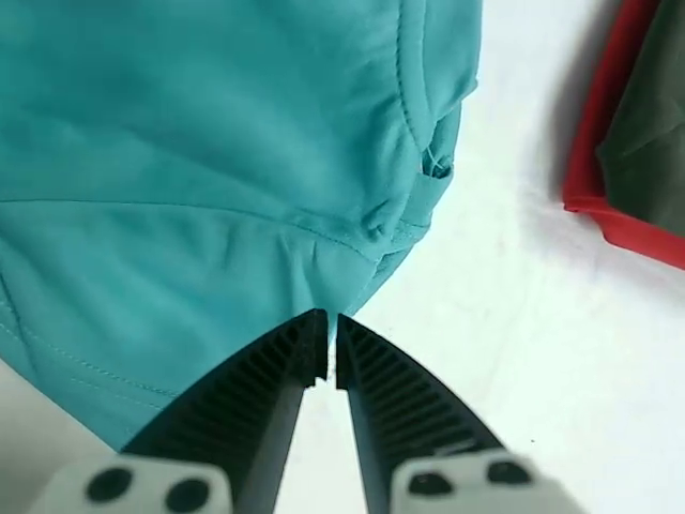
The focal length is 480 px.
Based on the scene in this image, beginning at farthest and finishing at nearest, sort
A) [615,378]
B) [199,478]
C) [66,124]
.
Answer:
[615,378] → [66,124] → [199,478]

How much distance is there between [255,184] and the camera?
0.17m

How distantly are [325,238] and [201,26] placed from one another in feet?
0.28

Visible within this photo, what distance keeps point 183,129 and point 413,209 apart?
0.09 meters

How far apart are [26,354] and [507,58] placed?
0.695ft

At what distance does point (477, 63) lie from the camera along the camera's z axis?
7.11 inches

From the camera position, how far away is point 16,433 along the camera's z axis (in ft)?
0.59

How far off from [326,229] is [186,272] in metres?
0.05

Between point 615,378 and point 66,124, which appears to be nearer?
point 66,124

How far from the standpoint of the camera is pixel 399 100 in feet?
0.56

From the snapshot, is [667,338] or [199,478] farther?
[667,338]

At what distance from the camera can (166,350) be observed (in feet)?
0.58

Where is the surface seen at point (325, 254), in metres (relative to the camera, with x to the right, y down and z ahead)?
(-0.010, -0.001, 0.174)

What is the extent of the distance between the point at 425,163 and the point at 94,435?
0.532ft

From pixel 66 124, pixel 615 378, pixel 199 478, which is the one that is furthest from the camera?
pixel 615 378

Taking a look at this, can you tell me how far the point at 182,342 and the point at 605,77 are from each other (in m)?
0.18

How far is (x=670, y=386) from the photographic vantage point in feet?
0.68

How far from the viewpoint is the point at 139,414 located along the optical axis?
179 millimetres

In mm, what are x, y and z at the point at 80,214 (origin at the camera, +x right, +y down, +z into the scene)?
(-96, -15, 170)

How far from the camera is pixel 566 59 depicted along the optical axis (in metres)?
0.19

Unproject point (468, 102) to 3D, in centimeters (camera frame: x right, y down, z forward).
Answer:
(4.4, -6.0, 18.7)

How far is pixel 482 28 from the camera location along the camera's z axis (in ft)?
0.60
